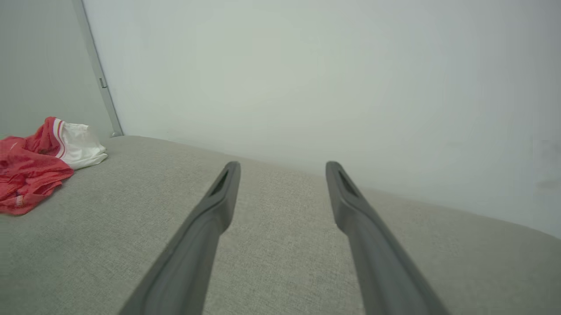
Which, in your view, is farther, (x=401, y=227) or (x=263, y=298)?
(x=401, y=227)

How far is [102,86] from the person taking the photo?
2.763 ft

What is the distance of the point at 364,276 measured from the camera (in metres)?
0.06

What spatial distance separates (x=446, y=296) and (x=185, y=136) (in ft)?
2.72

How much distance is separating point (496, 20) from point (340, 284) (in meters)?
0.56

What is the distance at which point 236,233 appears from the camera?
0.989 feet

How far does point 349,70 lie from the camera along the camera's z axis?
51.5 cm

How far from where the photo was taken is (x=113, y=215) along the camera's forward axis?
32.0 centimetres

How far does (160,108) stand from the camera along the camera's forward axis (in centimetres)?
80.3

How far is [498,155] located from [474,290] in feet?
1.27

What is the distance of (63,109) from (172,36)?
1.632ft

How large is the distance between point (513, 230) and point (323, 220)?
1.137ft

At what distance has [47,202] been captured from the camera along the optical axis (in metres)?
0.34

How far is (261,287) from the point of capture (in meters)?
0.24

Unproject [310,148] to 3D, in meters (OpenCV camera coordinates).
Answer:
(0.094, -0.018, 0.635)

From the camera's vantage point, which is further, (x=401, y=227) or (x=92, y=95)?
(x=92, y=95)

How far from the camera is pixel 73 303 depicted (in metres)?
0.21

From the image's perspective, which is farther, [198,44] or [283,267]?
[198,44]

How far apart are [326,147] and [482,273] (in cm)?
41.6

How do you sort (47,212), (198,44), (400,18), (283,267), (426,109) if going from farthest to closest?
(198,44) → (426,109) → (400,18) → (47,212) → (283,267)

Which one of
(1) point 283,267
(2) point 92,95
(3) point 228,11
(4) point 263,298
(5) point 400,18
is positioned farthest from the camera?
(2) point 92,95

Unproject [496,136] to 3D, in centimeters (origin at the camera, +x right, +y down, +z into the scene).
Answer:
(48.9, -4.1, 45.6)

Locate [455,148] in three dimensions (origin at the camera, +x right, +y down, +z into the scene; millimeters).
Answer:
(422, -15, 497)
